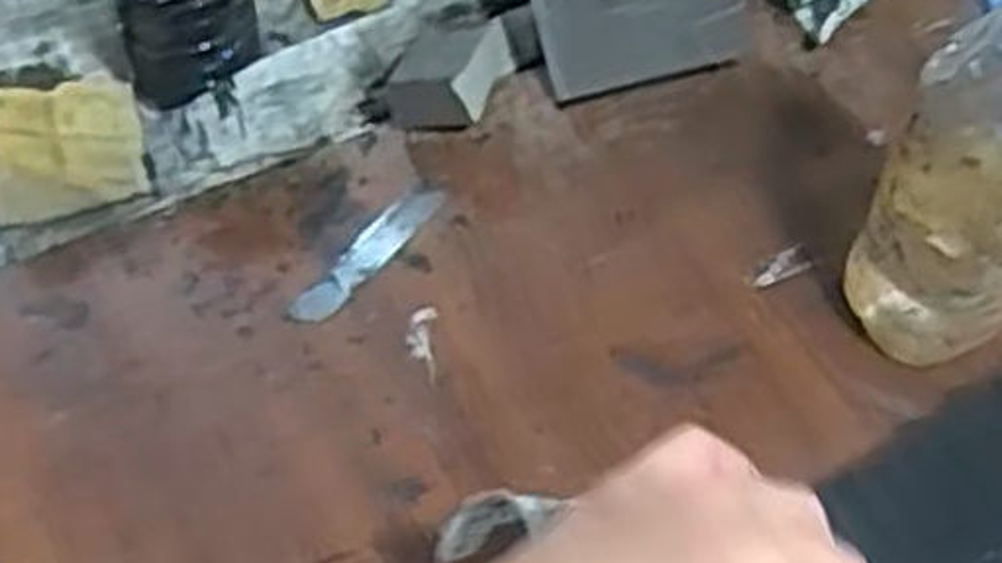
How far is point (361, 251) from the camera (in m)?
0.625
